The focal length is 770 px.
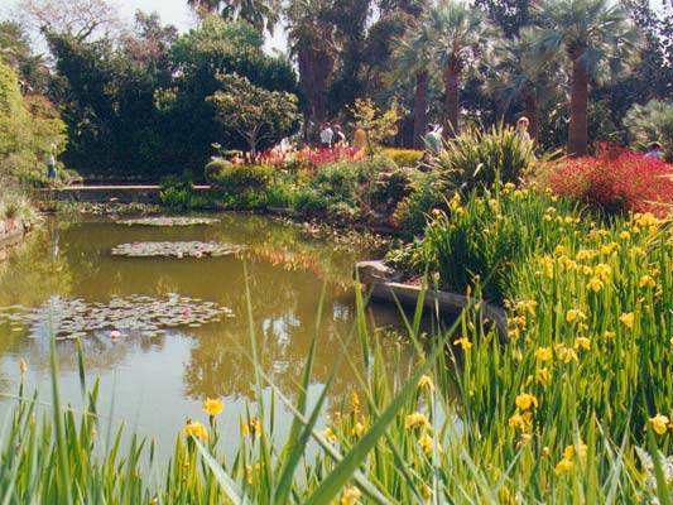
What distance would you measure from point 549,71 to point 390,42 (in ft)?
22.8

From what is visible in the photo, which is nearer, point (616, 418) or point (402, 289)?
point (616, 418)

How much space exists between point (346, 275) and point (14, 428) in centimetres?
853

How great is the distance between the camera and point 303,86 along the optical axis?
34.0 m

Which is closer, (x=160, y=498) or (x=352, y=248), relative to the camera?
(x=160, y=498)

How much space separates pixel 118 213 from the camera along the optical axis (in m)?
20.1

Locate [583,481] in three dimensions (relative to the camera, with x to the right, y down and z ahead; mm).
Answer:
(437, 405, 1359)

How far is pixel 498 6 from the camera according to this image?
3626 cm

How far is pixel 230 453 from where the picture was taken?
3739 mm

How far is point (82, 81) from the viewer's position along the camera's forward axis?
28335 mm

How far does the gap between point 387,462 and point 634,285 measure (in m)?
2.22

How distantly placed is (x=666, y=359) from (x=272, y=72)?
2783 cm

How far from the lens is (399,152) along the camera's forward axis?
22240 millimetres

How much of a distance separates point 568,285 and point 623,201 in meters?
4.56

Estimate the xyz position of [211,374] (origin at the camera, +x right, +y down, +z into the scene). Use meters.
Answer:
(-0.91, 0.89, 5.65)

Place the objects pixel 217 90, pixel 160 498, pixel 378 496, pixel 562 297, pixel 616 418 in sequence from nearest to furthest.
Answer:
1. pixel 378 496
2. pixel 160 498
3. pixel 616 418
4. pixel 562 297
5. pixel 217 90

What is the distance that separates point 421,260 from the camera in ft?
25.5

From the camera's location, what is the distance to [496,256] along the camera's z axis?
6098 millimetres

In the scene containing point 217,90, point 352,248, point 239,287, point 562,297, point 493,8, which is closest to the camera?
point 562,297

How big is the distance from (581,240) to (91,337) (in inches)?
166

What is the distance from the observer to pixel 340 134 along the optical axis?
20.4 metres

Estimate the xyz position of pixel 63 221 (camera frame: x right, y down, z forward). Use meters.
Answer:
(-6.31, -0.72, 17.98)

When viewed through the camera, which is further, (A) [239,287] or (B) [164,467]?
(A) [239,287]
